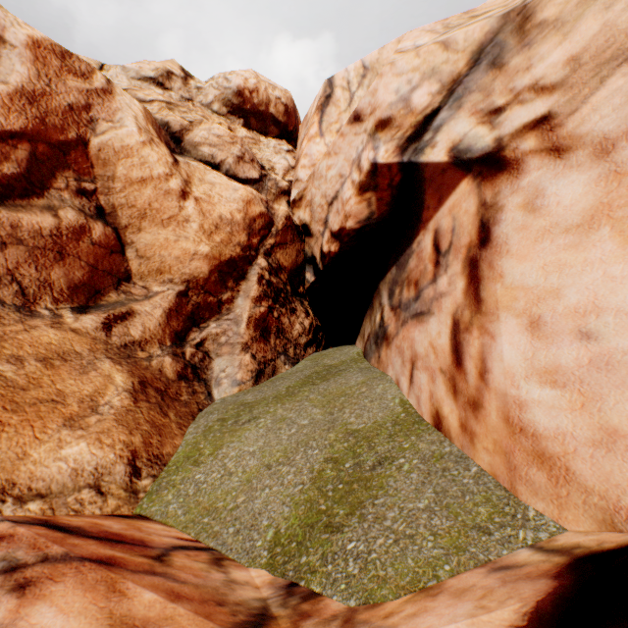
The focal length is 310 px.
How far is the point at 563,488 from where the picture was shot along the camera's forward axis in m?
2.87

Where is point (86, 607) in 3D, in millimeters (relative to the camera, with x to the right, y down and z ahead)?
(-1710, 2212, 2363)

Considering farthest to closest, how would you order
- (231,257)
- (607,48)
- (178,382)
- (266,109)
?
(266,109) > (231,257) > (178,382) > (607,48)

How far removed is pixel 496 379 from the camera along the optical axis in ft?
12.3

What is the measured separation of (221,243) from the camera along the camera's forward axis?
7.96 m

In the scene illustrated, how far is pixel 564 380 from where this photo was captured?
3.00 m

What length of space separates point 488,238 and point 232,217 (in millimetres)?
5977

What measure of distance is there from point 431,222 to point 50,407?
708cm

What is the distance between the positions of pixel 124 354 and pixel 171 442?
207 centimetres

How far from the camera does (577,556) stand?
7.57 ft

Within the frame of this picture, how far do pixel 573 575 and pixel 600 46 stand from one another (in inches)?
192

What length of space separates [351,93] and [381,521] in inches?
391

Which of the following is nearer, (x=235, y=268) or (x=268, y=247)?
(x=235, y=268)

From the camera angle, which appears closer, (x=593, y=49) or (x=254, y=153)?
(x=593, y=49)

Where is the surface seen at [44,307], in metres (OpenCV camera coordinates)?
(-4.94, -0.12, 5.76)

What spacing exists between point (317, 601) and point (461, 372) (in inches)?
124

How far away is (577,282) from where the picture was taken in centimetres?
303

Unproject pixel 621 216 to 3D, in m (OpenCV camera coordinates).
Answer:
(2.71, -0.86, 2.77)

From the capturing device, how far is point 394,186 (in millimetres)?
6508

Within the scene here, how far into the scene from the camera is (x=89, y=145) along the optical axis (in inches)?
248

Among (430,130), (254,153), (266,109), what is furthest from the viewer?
(266,109)

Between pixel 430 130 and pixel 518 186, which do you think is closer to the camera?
pixel 518 186

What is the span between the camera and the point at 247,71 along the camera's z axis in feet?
36.6
